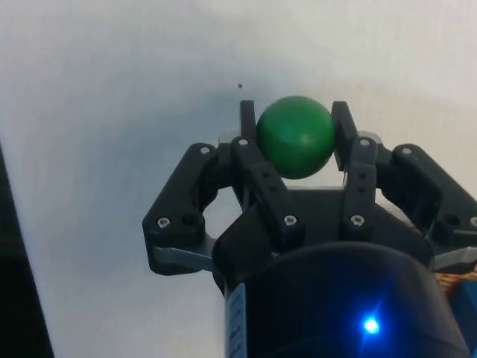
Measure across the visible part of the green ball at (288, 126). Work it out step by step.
True size: about 3.6 cm
Edges: (270, 106), (323, 164)
Size in pixels = sqrt((323 - 270)^2 + (164 - 106)^2) = 79 px
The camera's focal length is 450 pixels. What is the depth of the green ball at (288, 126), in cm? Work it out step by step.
Distance = focal length * true size / size in pixels = 450 * 3.6 / 79 = 20.5 cm
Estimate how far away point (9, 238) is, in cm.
139.3
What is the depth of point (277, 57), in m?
0.29
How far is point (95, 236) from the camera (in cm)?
38.5
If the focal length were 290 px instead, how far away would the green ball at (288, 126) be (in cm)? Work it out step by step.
Distance = focal length * true size / size in pixels = 290 * 3.6 / 79 = 13.2 cm
